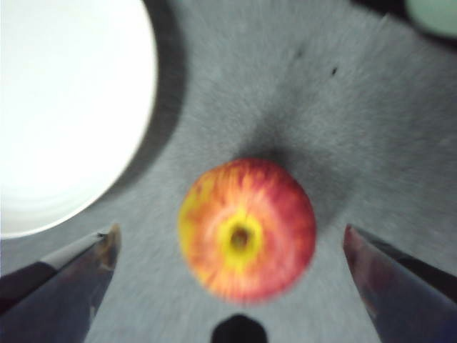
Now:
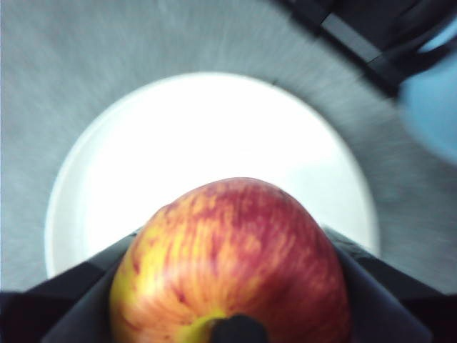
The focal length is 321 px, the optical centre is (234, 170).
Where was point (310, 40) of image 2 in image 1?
out of view
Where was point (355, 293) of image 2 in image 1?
on the gripper
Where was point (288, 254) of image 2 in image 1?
moved
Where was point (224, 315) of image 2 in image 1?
moved
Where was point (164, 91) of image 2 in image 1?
out of view
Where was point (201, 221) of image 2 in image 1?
moved
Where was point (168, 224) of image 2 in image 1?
moved
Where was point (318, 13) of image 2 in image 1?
out of view
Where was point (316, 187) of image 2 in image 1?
[103, 12]
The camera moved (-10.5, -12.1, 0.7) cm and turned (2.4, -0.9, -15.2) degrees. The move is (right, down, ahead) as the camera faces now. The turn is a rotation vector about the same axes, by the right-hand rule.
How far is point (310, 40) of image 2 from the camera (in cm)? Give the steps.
Same point in image 1: out of view, so can't triangulate
Depth ≈ 23.1 cm
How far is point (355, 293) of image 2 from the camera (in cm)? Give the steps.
Same point in image 1: it moves with the camera, so can't triangulate
Depth ≈ 9.3 cm
